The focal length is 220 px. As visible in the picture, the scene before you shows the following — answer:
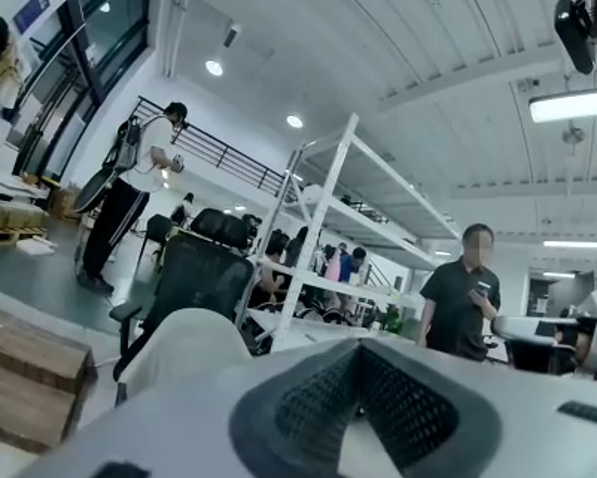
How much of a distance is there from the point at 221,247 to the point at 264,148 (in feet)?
20.90

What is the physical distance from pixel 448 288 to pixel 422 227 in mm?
1182

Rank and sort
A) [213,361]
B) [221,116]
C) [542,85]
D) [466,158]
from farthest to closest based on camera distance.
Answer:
[221,116] > [466,158] > [542,85] > [213,361]

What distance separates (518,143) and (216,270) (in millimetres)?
2957

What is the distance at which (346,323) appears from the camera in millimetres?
2002

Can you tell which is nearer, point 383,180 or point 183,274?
point 183,274

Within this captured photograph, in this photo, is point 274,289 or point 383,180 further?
point 274,289

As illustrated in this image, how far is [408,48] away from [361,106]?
71.5 centimetres

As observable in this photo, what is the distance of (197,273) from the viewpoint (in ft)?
4.07

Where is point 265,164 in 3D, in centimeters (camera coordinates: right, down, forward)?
(-109.1, -234.3, 701.0)

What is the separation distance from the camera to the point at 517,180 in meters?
1.96

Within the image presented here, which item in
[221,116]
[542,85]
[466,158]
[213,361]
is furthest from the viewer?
[221,116]

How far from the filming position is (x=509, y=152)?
165.3 cm

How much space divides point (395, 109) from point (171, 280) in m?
2.18

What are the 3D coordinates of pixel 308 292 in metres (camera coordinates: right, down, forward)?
(0.116, 0.666, 2.752)

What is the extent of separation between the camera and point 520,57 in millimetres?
752

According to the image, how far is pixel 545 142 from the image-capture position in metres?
1.24

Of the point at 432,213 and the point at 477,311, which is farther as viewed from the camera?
the point at 432,213

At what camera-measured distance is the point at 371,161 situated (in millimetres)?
1368

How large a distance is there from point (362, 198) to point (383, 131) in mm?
847

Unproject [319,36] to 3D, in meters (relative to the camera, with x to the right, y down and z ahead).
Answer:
(0.078, -1.701, 1.486)

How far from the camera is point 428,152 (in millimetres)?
2349

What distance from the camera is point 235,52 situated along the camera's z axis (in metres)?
4.29
